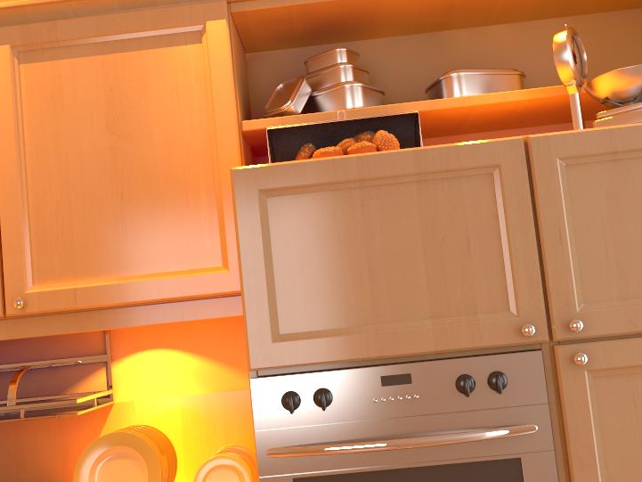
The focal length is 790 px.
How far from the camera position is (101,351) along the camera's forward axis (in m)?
2.17

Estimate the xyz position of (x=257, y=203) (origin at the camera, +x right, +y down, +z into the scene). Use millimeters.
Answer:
(-128, -75, 1591)

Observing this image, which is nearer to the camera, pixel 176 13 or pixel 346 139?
pixel 346 139

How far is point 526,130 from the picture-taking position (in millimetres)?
2197

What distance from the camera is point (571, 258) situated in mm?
1560

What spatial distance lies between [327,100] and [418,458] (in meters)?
0.93

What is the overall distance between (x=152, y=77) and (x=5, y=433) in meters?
1.06

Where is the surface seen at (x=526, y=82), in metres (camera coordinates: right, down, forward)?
(0.57, -0.44, 2.21)

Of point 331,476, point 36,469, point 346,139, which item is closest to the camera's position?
point 331,476

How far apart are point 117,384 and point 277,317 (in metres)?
0.79

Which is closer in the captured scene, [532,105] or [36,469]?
[532,105]

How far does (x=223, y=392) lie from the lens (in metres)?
2.14

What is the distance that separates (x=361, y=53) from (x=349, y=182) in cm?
76

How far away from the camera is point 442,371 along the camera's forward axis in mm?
1547

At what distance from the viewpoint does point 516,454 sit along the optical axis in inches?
60.0

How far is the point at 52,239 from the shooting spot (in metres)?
1.88

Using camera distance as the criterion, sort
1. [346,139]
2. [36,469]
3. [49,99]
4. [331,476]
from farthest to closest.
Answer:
1. [36,469]
2. [49,99]
3. [346,139]
4. [331,476]

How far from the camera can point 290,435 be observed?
1544 mm

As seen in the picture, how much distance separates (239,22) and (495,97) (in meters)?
0.67

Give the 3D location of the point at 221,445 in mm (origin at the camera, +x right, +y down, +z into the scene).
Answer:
(-271, 554, 2130)

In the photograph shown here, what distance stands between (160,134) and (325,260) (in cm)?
59

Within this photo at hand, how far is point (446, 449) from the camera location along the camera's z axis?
60.3 inches
